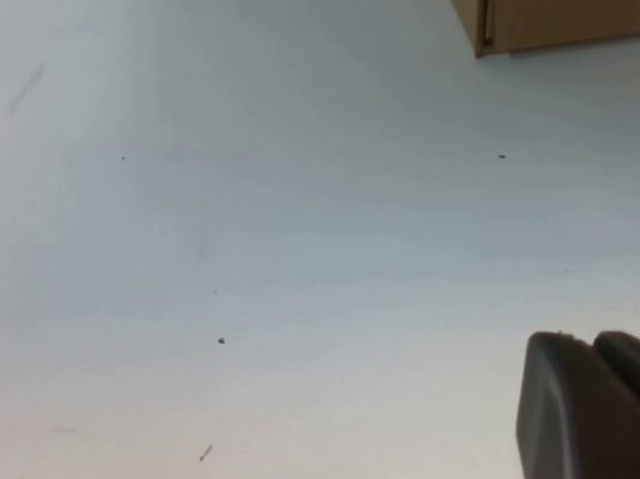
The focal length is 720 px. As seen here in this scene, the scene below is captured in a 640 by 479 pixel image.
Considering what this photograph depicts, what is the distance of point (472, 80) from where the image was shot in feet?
1.331

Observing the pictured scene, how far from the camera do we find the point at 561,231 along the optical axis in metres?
0.312

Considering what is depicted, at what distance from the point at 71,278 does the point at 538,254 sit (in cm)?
20.3

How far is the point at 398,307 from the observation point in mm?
291

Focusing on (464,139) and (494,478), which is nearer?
(494,478)

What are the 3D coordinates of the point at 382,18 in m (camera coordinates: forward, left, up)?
(0.472, -0.041, 0.143)

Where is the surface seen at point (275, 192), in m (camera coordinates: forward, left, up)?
(0.354, 0.022, 0.023)

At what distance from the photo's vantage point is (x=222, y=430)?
0.849 feet

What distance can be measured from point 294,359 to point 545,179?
0.148 metres

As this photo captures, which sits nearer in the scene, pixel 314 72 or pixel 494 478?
pixel 494 478

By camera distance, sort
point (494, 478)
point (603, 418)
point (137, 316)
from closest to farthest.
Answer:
point (603, 418)
point (494, 478)
point (137, 316)

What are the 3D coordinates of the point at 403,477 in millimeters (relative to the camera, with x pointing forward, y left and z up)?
(239, -27, -78)

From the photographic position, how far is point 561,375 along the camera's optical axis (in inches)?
3.98

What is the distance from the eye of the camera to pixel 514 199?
1.083 ft

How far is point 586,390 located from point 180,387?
201mm

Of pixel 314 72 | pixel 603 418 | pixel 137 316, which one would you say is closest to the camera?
pixel 603 418

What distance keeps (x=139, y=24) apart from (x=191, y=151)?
168 millimetres

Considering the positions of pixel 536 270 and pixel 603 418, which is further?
pixel 536 270

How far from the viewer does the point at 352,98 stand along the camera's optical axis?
406mm

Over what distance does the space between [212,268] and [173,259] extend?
0.021m

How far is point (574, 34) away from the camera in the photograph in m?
0.395

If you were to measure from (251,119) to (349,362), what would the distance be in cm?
17.9

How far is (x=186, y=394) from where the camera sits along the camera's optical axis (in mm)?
272
